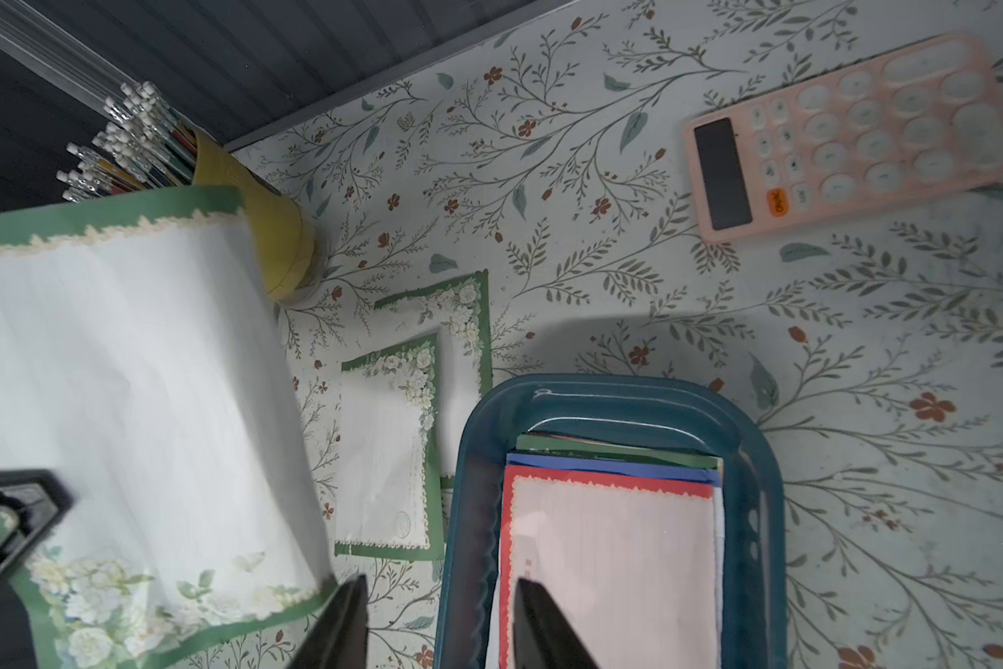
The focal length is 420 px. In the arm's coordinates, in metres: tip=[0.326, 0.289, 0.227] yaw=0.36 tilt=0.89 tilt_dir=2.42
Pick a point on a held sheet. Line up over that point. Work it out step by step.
Held sheet: pixel (112, 388)
Going straight down, the gripper lands at: (447, 605)
Offset right in the picture ≈ -0.120 m
Offset up in the picture ≈ 0.055 m
Picture right, in the arm's axes = (cos(yaw), sin(yaw)) = (cos(0.36), sin(0.36)) = (0.936, 0.352)
Picture up, in the arm's axes = (-sin(yaw), cos(yaw)) = (-0.352, 0.936)
Move = offset right × picture right + offset up × picture up = -0.120 × (0.936, 0.352) + 0.055 × (-0.352, 0.936) = (-0.132, 0.009) m
New position = tip + move = (0.326, 0.289) + (-0.132, 0.009) = (0.194, 0.298) m
Length of the move = √((-0.132)² + 0.009²) = 0.132 m
Already lined up (within 0.02 m)? 0.132 ≥ 0.02, so no
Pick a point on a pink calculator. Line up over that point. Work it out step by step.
Pink calculator: pixel (856, 136)
Going straight down, the gripper lands at: (447, 605)
Offset right in the picture ≈ 0.159 m
Offset up in the picture ≈ 0.212 m
Picture right, in the arm's axes = (cos(yaw), sin(yaw)) = (cos(0.36), sin(0.36)) = (0.936, 0.352)
Picture up, in the arm's axes = (-sin(yaw), cos(yaw)) = (-0.352, 0.936)
Move = offset right × picture right + offset up × picture up = 0.159 × (0.936, 0.352) + 0.212 × (-0.352, 0.936) = (0.074, 0.254) m
New position = tip + move = (0.326, 0.289) + (0.074, 0.254) = (0.400, 0.543) m
Length of the move = √(0.074² + 0.254²) = 0.265 m
Already lined up (within 0.02 m)? 0.265 ≥ 0.02, so no
